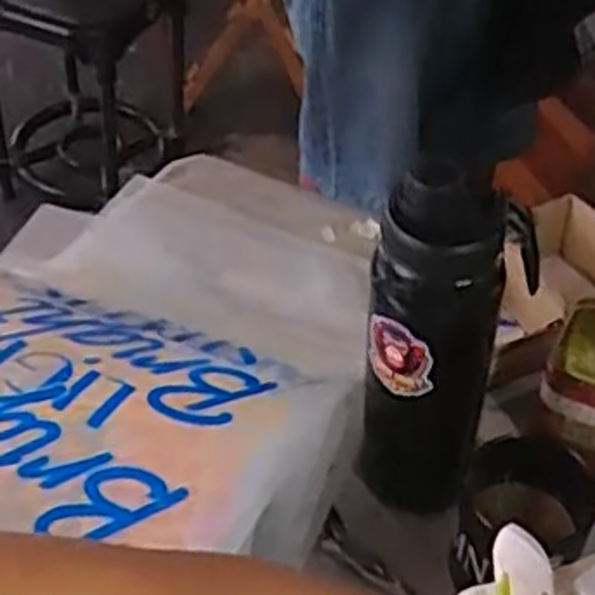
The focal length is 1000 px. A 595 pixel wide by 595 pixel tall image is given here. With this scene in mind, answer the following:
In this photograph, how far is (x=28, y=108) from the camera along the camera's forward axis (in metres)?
2.37

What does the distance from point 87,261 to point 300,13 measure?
596 mm

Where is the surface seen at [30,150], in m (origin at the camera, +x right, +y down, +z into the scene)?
(-0.562, -0.311, 2.125)

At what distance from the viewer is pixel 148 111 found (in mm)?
2295

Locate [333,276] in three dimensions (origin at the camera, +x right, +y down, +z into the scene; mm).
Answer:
(31, -18, 858)

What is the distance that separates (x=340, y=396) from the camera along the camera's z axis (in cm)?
64.5

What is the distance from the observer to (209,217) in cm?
90.9

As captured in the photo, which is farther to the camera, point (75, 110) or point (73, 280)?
point (75, 110)

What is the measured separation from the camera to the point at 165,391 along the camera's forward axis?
62.2cm

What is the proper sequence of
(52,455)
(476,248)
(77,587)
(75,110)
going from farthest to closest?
(75,110) → (52,455) → (476,248) → (77,587)

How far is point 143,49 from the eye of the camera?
2.02 meters

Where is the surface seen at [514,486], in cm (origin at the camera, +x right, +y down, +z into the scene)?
(14.1, 12.3, 64.6)

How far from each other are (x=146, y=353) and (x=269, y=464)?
0.13 metres

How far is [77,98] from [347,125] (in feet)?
2.89

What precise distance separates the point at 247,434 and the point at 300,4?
0.84 meters

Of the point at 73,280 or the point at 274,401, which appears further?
the point at 73,280

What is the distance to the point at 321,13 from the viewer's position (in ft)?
4.18

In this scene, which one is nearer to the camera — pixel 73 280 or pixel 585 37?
pixel 73 280

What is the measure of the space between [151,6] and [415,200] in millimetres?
1423

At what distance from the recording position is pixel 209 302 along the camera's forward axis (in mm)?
841

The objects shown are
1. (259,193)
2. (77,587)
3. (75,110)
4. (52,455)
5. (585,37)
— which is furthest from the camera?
(585,37)

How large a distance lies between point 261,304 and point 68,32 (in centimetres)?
108.0

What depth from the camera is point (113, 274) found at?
0.84 metres
